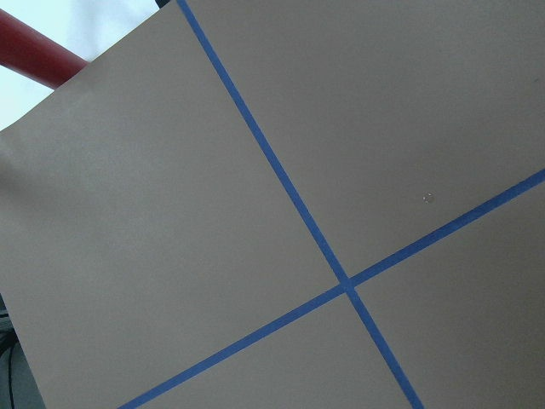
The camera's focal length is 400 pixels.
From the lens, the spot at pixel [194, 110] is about 469 millimeters away.
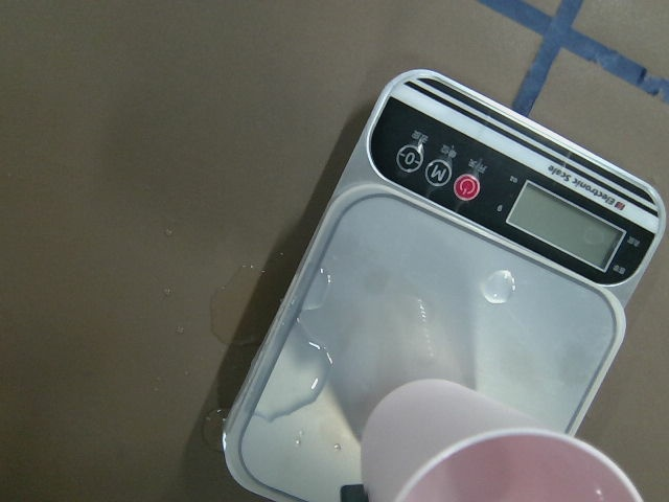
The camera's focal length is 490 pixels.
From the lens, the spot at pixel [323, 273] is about 208 millimeters away.
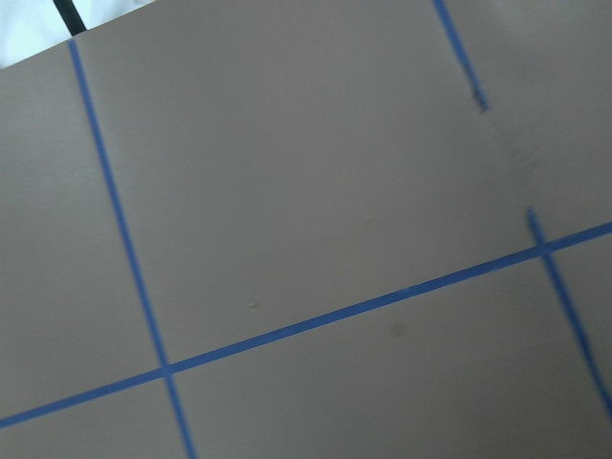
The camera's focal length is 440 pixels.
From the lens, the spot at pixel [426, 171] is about 445 millimeters away.
